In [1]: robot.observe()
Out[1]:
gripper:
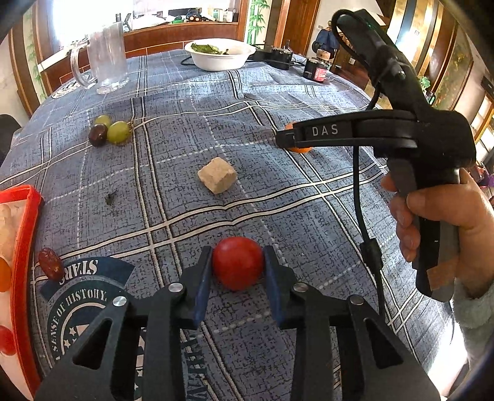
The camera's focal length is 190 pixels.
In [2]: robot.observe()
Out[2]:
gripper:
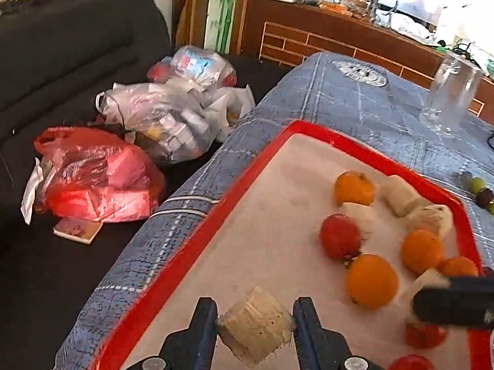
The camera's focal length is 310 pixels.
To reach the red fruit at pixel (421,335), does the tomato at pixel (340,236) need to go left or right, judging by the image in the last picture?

Right.

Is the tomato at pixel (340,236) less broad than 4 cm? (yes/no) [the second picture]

Yes.

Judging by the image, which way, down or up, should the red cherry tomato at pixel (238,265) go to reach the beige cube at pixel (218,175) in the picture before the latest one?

Up.

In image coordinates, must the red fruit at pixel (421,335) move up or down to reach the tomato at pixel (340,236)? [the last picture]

Up.

